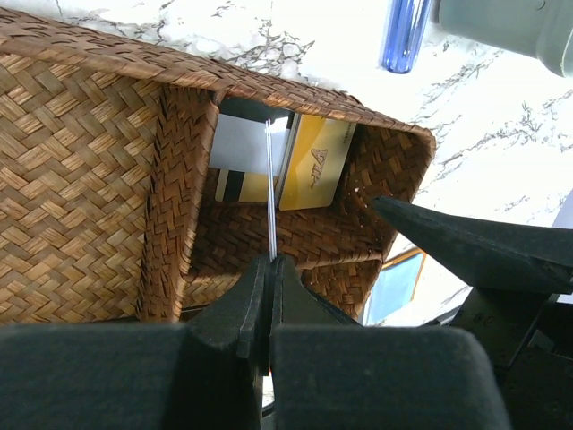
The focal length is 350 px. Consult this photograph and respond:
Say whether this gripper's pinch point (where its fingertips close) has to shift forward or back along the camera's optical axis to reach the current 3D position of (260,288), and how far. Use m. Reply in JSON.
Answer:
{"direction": "back", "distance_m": 0.045}

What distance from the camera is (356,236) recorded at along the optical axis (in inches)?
10.73

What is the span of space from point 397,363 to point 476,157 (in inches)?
17.23

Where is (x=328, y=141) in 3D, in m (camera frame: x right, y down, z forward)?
(0.029, -0.058, 0.263)

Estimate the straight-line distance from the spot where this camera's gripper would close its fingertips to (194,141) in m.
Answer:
0.063

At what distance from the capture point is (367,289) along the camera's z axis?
27.0cm

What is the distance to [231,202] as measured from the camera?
256 mm

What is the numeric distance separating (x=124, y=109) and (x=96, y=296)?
5.12 inches

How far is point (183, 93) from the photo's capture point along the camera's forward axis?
0.546 ft

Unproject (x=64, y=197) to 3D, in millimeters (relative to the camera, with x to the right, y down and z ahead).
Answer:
(-127, -12, 197)

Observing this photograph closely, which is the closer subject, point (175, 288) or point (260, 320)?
point (260, 320)

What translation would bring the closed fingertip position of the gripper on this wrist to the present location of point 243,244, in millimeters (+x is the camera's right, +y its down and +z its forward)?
(-22, -4, 68)

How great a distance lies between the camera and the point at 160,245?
192mm

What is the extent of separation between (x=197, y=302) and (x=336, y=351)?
0.909ft

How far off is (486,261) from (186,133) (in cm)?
15.1

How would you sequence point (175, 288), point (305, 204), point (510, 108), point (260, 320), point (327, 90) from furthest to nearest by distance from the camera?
point (510, 108) → point (305, 204) → point (327, 90) → point (175, 288) → point (260, 320)

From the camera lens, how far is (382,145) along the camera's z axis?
0.842 feet

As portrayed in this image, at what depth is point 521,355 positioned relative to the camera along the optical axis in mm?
146

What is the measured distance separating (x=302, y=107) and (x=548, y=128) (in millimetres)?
464

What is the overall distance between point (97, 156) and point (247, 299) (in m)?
0.149

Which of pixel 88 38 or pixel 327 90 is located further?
pixel 327 90

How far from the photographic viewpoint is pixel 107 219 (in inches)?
8.50

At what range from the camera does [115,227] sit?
221 mm

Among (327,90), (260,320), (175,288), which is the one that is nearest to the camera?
(260,320)

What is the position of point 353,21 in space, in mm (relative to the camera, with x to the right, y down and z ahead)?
(43, -135, 237)

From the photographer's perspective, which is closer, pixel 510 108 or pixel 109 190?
pixel 109 190

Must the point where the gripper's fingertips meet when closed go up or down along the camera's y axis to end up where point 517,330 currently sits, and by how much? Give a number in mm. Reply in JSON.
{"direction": "down", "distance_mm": 31}
